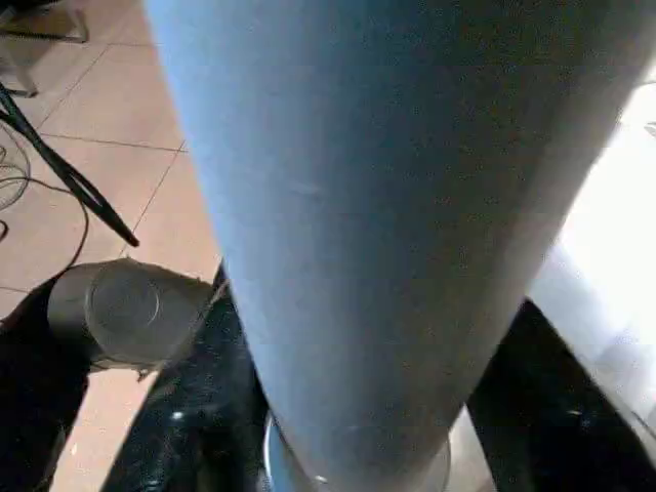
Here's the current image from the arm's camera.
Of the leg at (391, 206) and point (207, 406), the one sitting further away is point (207, 406).
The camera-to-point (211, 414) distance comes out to six centimetres.
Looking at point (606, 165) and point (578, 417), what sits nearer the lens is point (578, 417).
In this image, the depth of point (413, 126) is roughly four centimetres.
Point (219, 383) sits seven centimetres from the camera.
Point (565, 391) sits seven centimetres from the camera.
